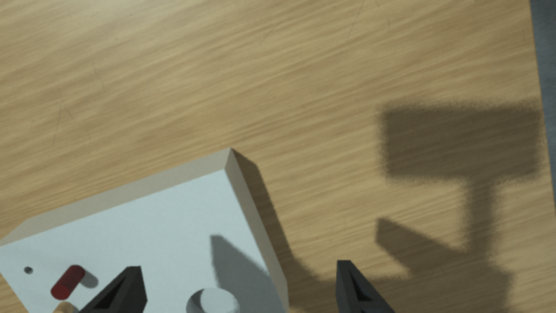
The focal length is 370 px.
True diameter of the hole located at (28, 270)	0.4 cm
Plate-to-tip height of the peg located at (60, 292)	1.5 cm
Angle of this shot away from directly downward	19 degrees
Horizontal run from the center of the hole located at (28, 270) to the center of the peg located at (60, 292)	2.3 cm
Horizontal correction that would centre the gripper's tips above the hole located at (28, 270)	11.0 cm
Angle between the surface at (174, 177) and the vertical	0 degrees
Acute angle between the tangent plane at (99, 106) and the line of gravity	90 degrees
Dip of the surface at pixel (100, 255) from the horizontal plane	0 degrees
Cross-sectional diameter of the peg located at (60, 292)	0.8 cm
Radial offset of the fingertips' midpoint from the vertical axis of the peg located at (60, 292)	8.8 cm
